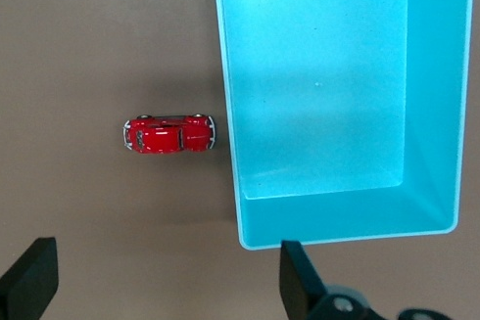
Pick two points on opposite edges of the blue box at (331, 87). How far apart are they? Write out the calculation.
Physical size ≈ 25.6 cm
Edges: (226, 98), (466, 75)
Size in pixels = √((466 − 226)² + (98 − 75)²) = 241 px
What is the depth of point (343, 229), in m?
0.433
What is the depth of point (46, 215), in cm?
52.6
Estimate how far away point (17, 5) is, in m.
0.461
